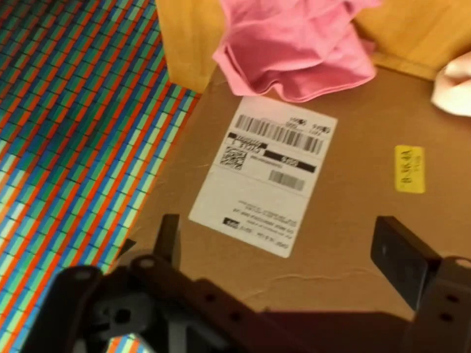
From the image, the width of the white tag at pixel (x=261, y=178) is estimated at 10.0 cm.
